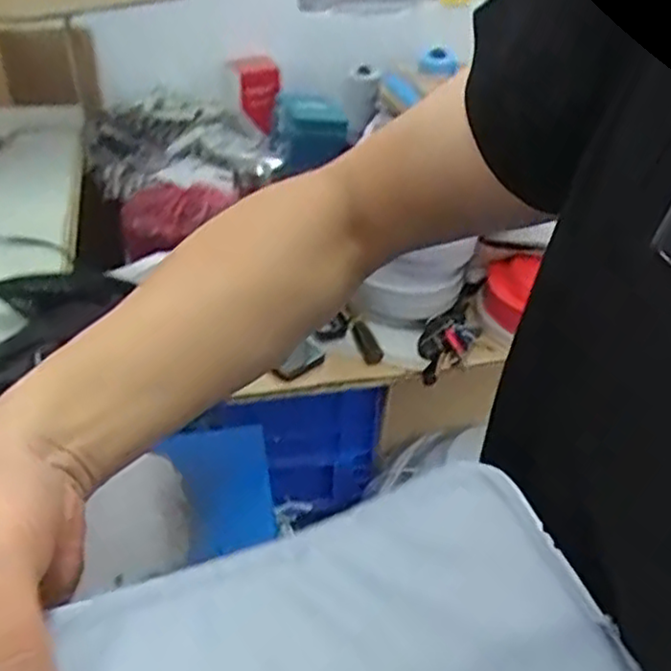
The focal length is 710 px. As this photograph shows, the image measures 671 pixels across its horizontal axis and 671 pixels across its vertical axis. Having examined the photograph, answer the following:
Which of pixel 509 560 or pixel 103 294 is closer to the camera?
pixel 509 560

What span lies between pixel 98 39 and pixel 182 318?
1.11m

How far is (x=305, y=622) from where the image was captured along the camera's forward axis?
26.5cm

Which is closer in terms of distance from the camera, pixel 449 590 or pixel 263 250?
pixel 449 590

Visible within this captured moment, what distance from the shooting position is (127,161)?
1.40 metres

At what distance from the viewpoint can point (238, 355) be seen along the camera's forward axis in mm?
368

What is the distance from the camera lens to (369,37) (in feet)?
4.71

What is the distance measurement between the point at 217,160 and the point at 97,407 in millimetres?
1172

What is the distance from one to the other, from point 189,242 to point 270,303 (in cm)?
5.7

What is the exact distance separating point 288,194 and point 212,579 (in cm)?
22.2

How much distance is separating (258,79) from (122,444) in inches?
47.02

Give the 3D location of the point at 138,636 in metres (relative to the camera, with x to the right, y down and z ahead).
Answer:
(-0.072, 0.110, 0.259)

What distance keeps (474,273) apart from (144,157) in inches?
27.77

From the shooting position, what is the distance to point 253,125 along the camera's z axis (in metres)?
1.33

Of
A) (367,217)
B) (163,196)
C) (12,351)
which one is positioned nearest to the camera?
(367,217)

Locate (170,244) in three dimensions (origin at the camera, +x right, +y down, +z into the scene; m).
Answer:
(-0.284, -0.156, 1.214)

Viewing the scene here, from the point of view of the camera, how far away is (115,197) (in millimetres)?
1321

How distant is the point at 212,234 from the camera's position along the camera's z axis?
0.39m

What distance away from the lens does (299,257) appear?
0.39 m

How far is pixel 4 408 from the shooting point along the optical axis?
0.29 metres

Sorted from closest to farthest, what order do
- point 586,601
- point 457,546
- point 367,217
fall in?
1. point 586,601
2. point 457,546
3. point 367,217

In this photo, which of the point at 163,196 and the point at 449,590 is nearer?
the point at 449,590

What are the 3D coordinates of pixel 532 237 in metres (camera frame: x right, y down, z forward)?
(0.114, -0.057, 0.407)
